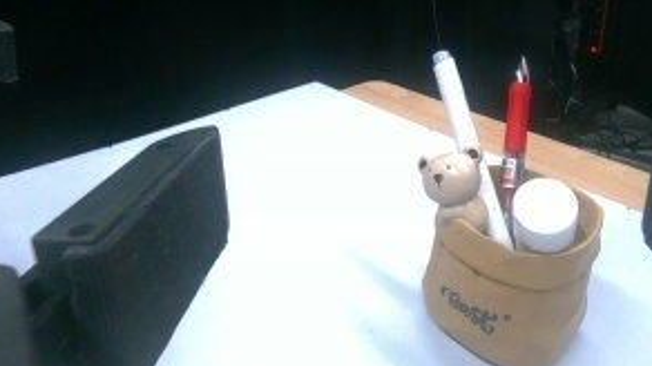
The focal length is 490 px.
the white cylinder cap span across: 2.4 cm
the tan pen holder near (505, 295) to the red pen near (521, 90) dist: 10.7 cm
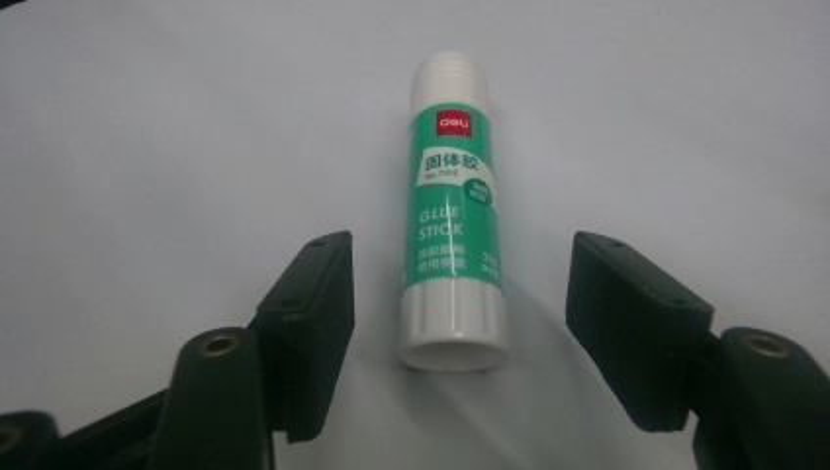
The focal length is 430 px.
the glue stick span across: 2.2 cm
